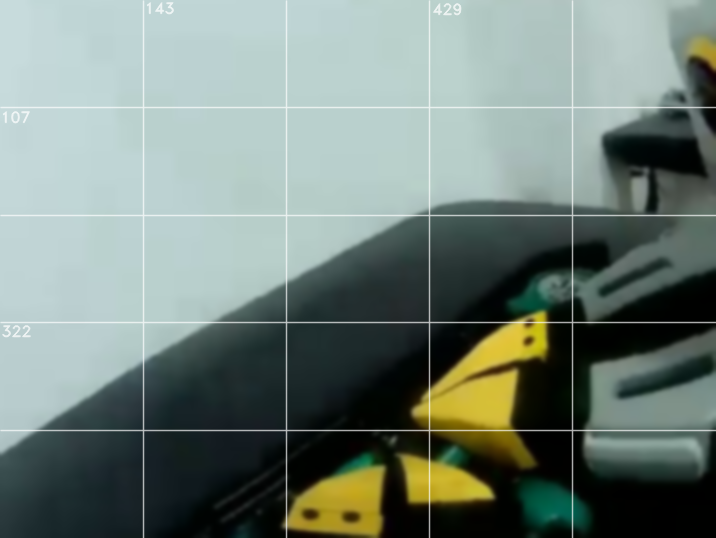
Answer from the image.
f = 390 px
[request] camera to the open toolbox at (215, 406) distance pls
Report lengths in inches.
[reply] About 6.6 inches
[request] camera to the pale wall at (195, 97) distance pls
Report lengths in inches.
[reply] About 12.5 inches
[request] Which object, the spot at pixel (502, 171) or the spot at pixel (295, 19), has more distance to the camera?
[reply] The spot at pixel (502, 171)
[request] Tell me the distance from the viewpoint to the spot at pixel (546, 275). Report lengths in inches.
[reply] About 7.2 inches
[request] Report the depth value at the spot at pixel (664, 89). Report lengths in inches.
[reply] About 47.6 inches
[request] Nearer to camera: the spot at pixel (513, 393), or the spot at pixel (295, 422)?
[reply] The spot at pixel (513, 393)
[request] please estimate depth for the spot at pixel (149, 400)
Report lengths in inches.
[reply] About 7.5 inches
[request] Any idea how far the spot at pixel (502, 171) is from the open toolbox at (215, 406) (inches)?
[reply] About 24.0 inches
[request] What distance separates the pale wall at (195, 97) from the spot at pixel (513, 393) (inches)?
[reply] About 14.1 inches
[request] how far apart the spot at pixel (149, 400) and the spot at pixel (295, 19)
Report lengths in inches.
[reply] About 15.3 inches
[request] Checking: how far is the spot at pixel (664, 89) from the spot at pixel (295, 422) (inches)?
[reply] About 78.5 inches
